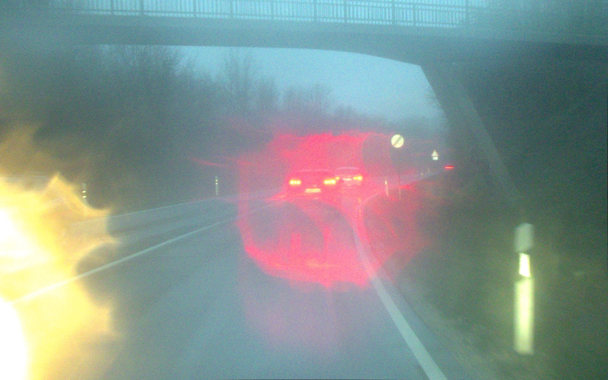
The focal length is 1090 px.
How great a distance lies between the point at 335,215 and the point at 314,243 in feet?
3.62

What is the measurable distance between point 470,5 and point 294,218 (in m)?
8.44

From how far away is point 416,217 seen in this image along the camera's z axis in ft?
156

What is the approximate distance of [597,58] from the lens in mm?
35080

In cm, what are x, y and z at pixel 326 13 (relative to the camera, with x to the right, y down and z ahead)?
(68, -479, 3027)

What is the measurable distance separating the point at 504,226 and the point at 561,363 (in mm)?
1198

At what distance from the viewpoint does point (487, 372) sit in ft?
28.5

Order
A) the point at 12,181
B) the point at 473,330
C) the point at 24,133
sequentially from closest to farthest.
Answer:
the point at 473,330 < the point at 12,181 < the point at 24,133

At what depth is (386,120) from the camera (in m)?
47.4

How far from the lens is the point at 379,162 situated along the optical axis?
47.5 m

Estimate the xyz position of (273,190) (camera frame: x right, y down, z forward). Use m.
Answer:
(-0.91, 0.14, 34.18)

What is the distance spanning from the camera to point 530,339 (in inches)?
350

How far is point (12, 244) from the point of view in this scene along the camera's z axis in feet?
53.0

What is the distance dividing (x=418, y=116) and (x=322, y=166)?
14266 millimetres

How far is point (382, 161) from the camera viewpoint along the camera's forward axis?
4757 cm

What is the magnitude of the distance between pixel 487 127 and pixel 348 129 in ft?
47.3

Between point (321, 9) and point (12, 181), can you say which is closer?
point (12, 181)

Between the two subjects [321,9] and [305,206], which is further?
[305,206]

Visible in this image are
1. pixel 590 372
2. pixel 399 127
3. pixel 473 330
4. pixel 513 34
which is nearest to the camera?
pixel 590 372

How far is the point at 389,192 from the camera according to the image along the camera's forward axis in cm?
4749

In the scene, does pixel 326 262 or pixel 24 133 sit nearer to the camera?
pixel 326 262

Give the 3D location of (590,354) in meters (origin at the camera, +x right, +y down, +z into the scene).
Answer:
(2.36, 1.36, 8.87)

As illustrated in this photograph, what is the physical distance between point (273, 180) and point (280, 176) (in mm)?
235
